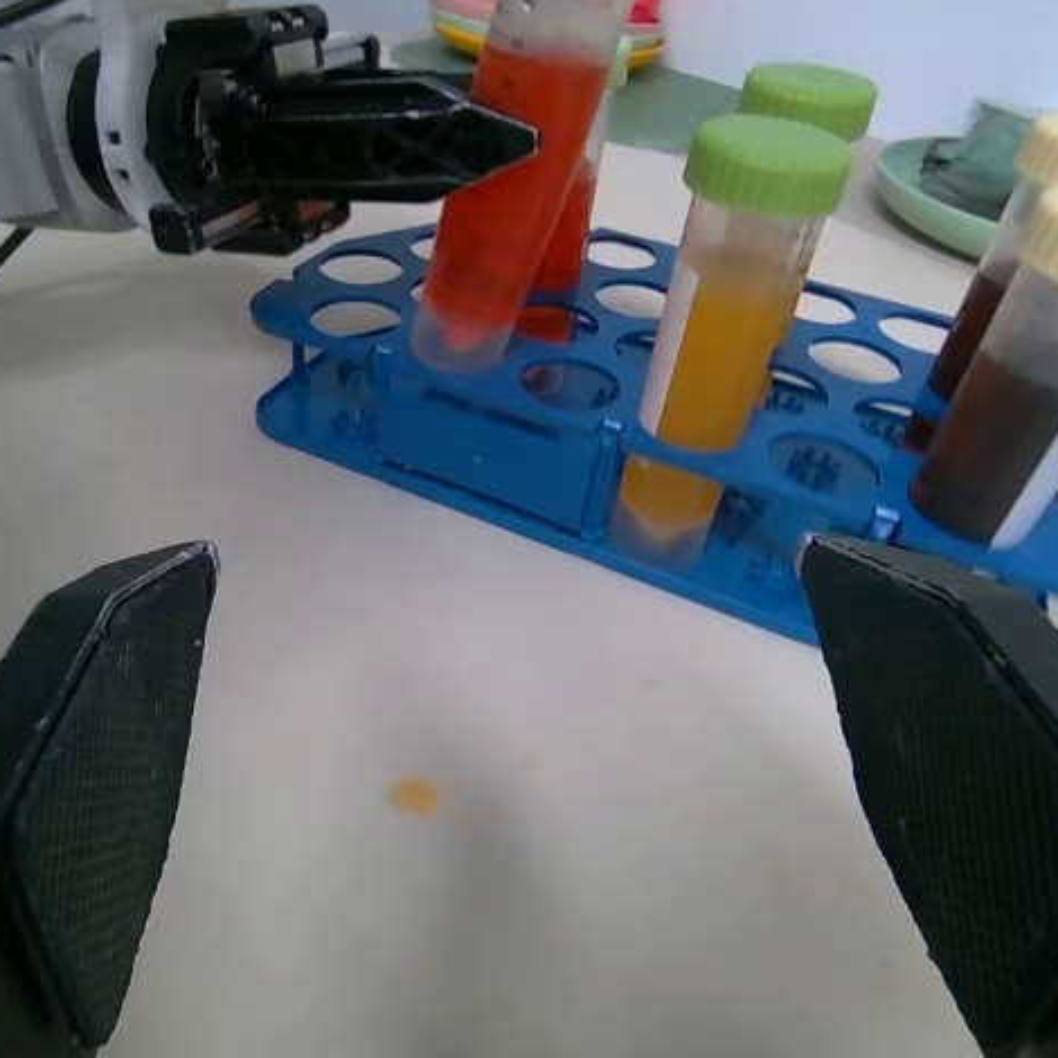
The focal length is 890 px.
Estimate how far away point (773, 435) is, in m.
0.237
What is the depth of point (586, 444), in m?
0.236
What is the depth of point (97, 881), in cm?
6.8
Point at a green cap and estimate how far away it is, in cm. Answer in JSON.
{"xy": [834, 100], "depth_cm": 23.2}
